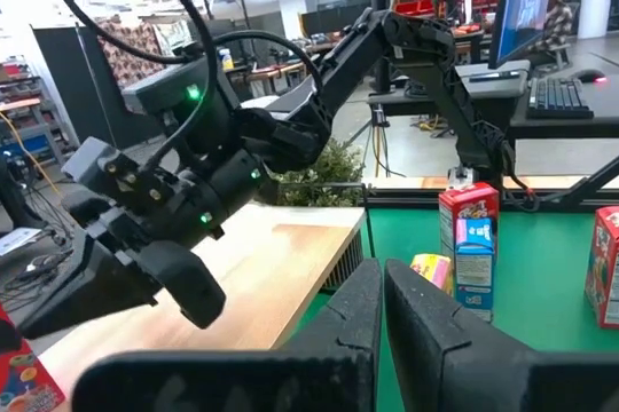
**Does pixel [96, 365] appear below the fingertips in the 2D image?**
Yes.

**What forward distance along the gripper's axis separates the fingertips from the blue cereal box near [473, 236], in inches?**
Estimated 11.2 inches.

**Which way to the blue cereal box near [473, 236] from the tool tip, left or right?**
That's right.

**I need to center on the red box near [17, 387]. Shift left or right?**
Left.

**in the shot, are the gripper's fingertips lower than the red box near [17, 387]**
No.

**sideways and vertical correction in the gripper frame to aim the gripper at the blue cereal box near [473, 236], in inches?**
The gripper should go 5.1 inches right and 4.5 inches down.

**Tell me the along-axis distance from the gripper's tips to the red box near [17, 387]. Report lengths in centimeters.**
About 8.8 centimeters, forward only.

